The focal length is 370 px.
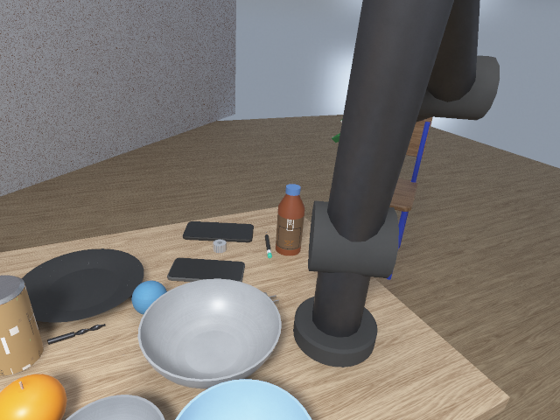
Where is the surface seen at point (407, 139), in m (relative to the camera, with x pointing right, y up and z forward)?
(0.132, 0.073, 0.387)

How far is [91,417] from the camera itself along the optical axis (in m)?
0.42

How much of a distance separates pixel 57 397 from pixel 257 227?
1.797 feet

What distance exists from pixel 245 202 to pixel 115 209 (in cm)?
93.7

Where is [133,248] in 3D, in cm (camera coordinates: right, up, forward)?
(-30.9, -8.0, 78.9)

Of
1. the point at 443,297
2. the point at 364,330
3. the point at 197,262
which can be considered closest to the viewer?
the point at 364,330

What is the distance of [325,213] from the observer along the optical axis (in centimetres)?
48.4

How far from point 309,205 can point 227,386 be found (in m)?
2.52

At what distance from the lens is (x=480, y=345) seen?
171.0 cm

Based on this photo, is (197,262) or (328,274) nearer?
(328,274)

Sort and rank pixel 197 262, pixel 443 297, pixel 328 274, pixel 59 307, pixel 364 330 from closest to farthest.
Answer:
pixel 328 274 → pixel 364 330 → pixel 59 307 → pixel 197 262 → pixel 443 297

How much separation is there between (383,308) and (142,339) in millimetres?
406

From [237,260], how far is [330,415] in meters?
0.37

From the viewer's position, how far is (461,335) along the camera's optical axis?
5.765 feet

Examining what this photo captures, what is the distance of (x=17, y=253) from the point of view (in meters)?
0.75

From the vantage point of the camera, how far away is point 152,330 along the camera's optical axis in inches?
21.22

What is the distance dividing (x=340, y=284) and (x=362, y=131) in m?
0.23

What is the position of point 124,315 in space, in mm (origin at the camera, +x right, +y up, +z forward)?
(-254, -173, 612)

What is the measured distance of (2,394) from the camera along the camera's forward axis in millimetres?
408

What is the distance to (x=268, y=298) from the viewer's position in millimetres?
579

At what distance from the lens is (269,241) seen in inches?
32.64

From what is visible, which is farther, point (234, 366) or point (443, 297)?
point (443, 297)

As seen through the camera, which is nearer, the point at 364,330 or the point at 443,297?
the point at 364,330
